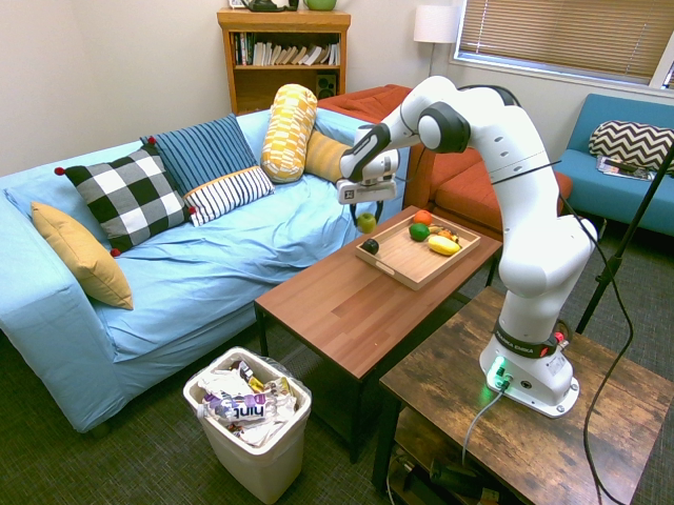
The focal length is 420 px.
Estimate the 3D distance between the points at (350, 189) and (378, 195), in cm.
10.0
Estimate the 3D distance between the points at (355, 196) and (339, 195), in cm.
5.4
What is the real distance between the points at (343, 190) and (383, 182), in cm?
13.2
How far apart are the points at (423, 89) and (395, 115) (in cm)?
11.2
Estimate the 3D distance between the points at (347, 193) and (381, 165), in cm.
19.9
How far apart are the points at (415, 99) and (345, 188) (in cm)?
45.0
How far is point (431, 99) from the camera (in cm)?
91.7
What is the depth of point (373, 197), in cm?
139.4
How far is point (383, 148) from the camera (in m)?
1.065
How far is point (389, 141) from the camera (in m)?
1.043
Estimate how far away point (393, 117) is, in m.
1.034
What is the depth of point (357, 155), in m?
1.145
